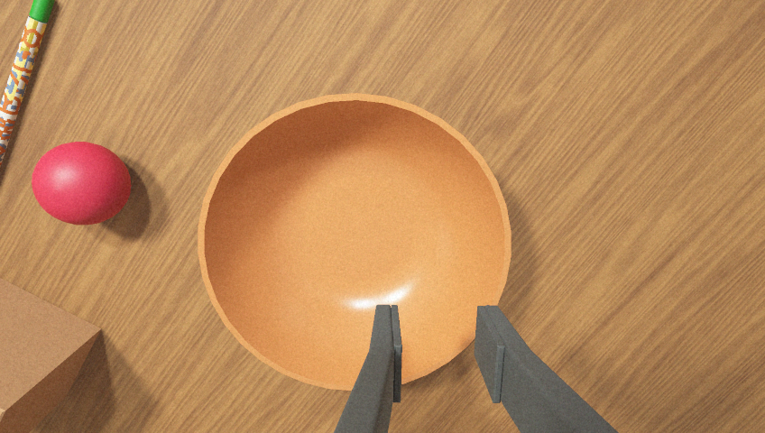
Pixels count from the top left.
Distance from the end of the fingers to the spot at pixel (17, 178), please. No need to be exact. The spot at pixel (17, 178) is 251 mm away.
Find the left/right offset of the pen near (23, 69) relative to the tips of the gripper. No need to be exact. 199 mm to the left, roughly.
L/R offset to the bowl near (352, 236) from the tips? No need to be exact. Approximately 33 mm to the left.
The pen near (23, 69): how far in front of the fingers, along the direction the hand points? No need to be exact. Looks like 111 mm.
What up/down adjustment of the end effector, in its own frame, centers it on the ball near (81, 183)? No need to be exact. 36 mm up in the wrist view.
